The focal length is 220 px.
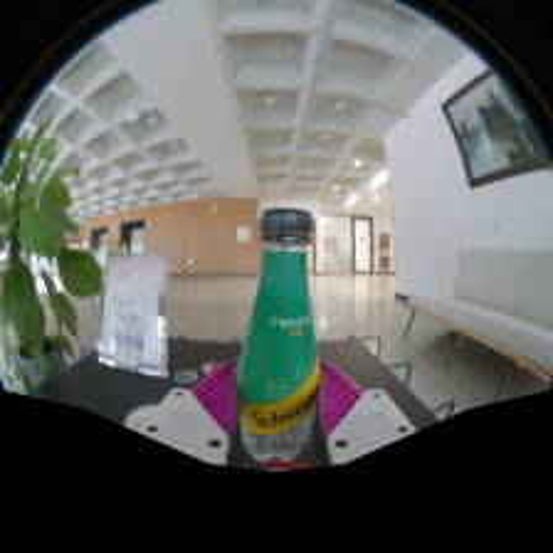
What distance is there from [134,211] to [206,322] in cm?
673.4

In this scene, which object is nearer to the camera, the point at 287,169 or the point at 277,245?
the point at 277,245

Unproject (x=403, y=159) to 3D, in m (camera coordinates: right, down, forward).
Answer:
(1.980, -1.823, 2.562)

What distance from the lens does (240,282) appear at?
6.007m

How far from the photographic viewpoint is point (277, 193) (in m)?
6.763

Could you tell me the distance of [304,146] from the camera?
4039 millimetres

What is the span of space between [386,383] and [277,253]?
480 mm

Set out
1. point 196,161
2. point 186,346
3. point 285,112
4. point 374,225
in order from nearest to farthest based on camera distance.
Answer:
point 186,346 < point 285,112 < point 196,161 < point 374,225

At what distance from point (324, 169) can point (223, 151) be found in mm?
2679

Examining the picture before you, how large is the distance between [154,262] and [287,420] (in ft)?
1.764

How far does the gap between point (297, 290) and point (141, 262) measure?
55.3 centimetres

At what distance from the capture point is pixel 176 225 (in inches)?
264.04

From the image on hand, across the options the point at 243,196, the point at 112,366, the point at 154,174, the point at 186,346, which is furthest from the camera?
the point at 243,196

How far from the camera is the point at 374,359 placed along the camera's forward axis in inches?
21.54

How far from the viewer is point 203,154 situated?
3.727 metres

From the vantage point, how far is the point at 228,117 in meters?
2.587

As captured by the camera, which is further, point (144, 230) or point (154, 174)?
point (144, 230)

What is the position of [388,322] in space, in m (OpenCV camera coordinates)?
(1.273, 0.526, 2.186)

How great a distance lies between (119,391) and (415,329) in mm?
2379

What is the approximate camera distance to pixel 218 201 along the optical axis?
22.188 feet

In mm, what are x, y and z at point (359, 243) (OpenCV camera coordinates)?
(2598, -1034, 6439)

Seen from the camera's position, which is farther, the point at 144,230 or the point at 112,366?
the point at 144,230

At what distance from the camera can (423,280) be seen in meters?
2.475
